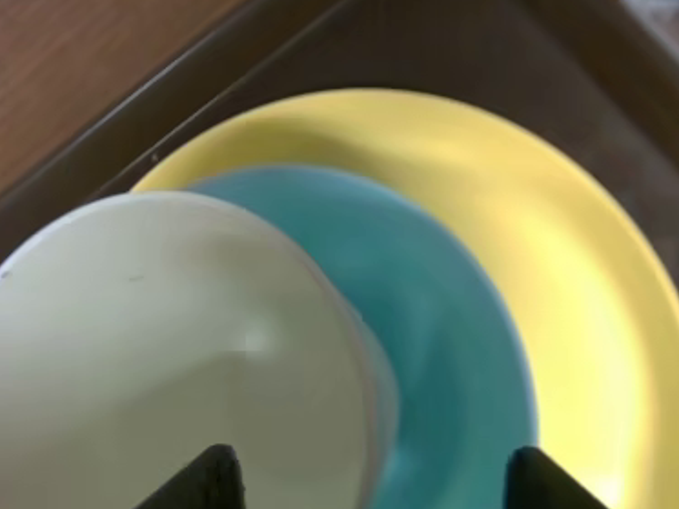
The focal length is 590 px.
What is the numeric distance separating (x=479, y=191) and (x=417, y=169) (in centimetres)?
2.0

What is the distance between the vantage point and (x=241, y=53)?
21.2 cm

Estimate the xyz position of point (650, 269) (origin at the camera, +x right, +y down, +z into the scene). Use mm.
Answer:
(78, 4, 143)

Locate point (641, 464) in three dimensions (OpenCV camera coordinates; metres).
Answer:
(0.075, 0.052, 0.141)

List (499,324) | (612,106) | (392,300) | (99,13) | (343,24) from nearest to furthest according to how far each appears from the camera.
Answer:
(499,324)
(392,300)
(612,106)
(343,24)
(99,13)

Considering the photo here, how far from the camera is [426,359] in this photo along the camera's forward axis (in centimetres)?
14.3

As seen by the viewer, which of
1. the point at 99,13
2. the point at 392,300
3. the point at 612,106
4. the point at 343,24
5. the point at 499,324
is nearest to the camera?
the point at 499,324

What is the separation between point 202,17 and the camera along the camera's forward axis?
0.23 m

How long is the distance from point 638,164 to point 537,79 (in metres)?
0.04

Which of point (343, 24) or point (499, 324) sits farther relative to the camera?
point (343, 24)

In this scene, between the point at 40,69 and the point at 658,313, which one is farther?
the point at 40,69

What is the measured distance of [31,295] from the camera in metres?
0.12

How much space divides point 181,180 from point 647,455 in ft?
0.51

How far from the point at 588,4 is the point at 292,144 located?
0.10 meters

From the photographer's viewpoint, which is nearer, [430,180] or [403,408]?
[403,408]

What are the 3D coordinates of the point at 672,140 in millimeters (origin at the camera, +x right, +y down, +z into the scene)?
(95, -33, 165)

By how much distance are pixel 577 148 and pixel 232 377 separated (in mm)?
121

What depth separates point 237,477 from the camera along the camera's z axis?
0.10 m

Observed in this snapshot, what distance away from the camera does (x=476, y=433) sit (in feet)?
0.44

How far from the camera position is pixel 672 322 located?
13.9 centimetres

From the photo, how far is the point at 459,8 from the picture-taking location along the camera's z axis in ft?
0.64

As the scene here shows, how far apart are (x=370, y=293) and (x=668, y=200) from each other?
9.1cm

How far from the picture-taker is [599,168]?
0.17 metres
